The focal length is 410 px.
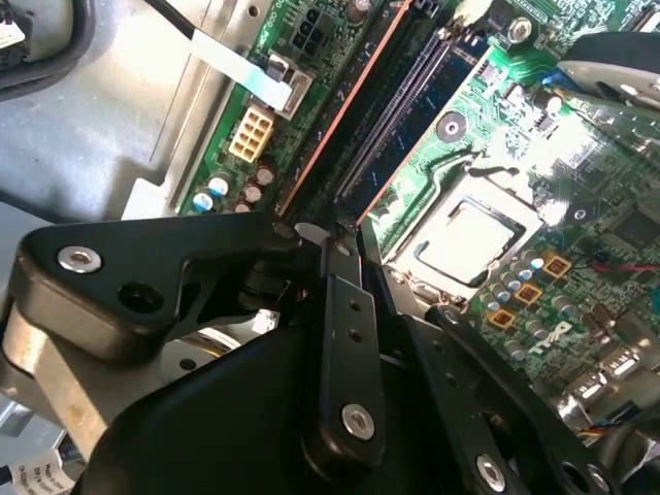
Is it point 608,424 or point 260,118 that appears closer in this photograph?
point 260,118

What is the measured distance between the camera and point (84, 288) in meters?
0.065

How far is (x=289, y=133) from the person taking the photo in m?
0.156

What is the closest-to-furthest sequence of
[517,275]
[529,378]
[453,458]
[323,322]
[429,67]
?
[453,458]
[323,322]
[429,67]
[517,275]
[529,378]

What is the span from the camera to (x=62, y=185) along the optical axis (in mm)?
188

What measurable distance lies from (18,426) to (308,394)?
0.154 m

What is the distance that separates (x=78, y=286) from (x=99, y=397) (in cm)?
1.8

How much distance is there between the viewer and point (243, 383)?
6.9cm

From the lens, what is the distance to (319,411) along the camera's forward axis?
2.44 inches

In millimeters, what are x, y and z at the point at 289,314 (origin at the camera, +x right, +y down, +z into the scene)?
(-11, 18, 111)

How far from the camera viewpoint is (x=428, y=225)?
18.0 cm

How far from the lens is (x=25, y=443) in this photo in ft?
0.507

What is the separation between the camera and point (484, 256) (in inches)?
7.40

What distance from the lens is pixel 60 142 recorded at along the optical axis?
179 mm

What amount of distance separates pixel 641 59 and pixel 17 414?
0.237m

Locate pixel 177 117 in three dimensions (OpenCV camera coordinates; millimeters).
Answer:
(-64, -55, 173)

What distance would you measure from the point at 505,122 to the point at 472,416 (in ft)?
0.413

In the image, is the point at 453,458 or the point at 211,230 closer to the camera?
the point at 453,458

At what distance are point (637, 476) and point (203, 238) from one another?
0.202m

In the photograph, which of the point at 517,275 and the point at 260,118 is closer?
the point at 260,118

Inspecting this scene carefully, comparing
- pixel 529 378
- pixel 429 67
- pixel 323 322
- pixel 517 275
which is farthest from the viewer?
pixel 529 378

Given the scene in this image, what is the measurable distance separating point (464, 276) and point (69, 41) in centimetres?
19.1

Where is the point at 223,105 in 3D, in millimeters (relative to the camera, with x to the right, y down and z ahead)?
(-43, -57, 165)
